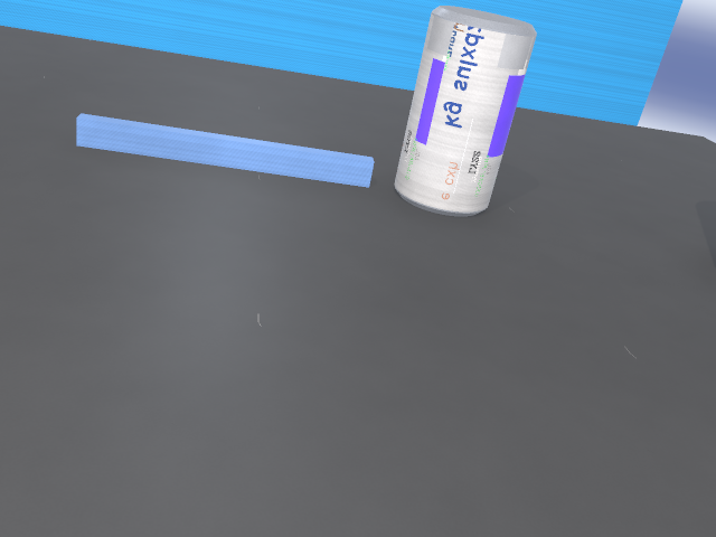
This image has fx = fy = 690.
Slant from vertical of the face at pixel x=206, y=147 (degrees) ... 0
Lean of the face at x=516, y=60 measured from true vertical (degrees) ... 0
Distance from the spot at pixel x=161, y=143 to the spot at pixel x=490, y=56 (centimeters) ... 21.3
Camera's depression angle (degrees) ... 26
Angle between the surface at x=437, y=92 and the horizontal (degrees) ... 90
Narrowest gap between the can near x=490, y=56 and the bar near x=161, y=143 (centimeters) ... 1.7
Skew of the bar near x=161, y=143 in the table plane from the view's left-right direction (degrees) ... 5
